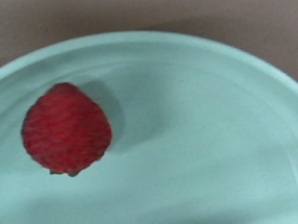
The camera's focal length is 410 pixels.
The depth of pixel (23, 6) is 15.9 centimetres.
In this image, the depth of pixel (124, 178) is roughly 18.0 centimetres.
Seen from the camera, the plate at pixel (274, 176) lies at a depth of 18.2 centimetres.
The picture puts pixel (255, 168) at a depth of 18.1 centimetres.
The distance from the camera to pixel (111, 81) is 16.3 centimetres.
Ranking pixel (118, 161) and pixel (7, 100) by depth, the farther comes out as pixel (118, 161).
